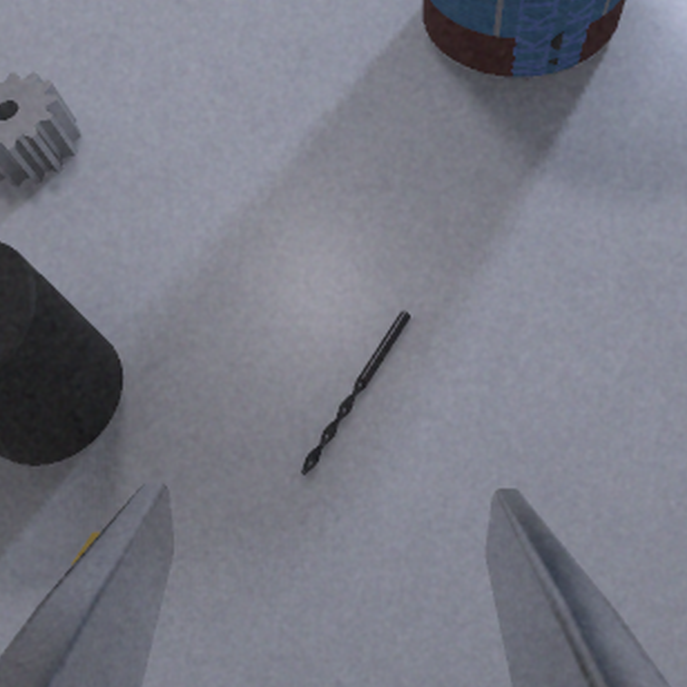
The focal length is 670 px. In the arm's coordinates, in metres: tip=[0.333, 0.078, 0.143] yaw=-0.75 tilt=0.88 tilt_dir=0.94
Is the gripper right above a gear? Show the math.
Gear: pixel (21, 137)
Going straight down, the gripper lands at: (358, 558)
Error right in the image ≈ -0.120 m
Error up in the image ≈ 0.141 m
Image right, in the arm's axes = (cos(yaw), sin(yaw)) = (cos(-0.75), sin(-0.75)) = (0.732, -0.682)
Image up, in the arm's axes = (-sin(yaw), cos(yaw)) = (0.682, 0.732)
Move = error right × image right + error up × image up = -0.120 × (0.732, -0.682) + 0.141 × (0.682, 0.732) = (0.008, 0.185) m
New position = tip + move = (0.333, 0.078) + (0.008, 0.185) = (0.341, 0.263) m
Distance to move = √(0.008² + 0.185²) = 0.185 m
Lined up (within 0.02 m)? 0.185 ≥ 0.02, so no
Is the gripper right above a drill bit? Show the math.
Drill bit: pixel (357, 389)
Going straight down, the gripper lands at: (358, 558)
Error right in the image ≈ 0.000 m
Error up in the image ≈ 0.047 m
Image right, in the arm's axes = (cos(yaw), sin(yaw)) = (cos(-0.75), sin(-0.75)) = (0.732, -0.682)
Image up, in the arm's axes = (-sin(yaw), cos(yaw)) = (0.682, 0.732)
Move = error right × image right + error up × image up = 0.000 × (0.732, -0.682) + 0.047 × (0.682, 0.732) = (0.032, 0.034) m
New position = tip + move = (0.333, 0.078) + (0.032, 0.034) = (0.365, 0.112) m
Distance to move = √(0.032² + 0.034²) = 0.047 m
Lined up (within 0.02 m)? 0.047 ≥ 0.02, so no
